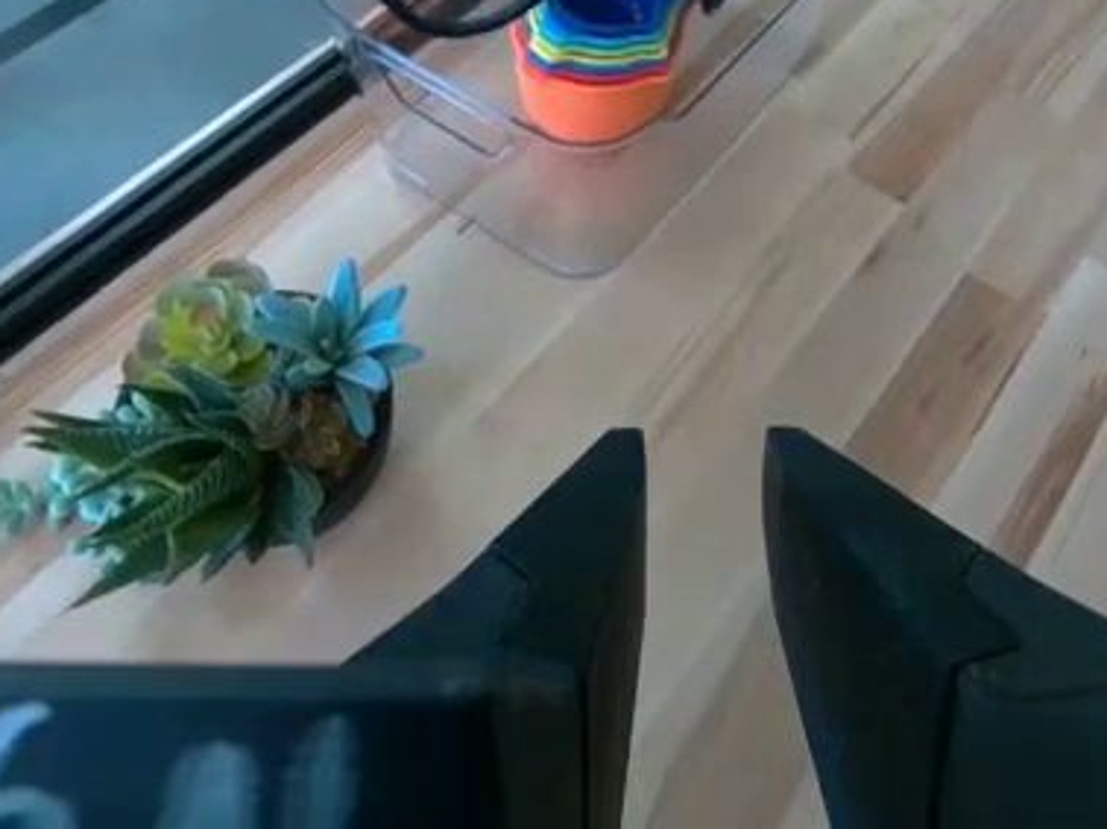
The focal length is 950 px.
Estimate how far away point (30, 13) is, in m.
1.823
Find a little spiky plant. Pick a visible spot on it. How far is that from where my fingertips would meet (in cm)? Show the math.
Where the fingertips would meet: at (715, 476), depth: about 11.0 cm
Little spiky plant: at (338, 332), depth: about 33.6 cm
Ahead = object depth - fingertip depth = 33.6 - 11.0 = 22.6 cm
Right of the fingertips: about -11.2 cm
Down from the fingertips: about -1.1 cm
Total distance = sqrt(ahead^2 + right^2 + down^2) = sqrt(22.6^2 + (-11.2)^2 + (-1.1)^2) = 25.2 cm
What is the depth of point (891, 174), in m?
0.508
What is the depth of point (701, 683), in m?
0.361
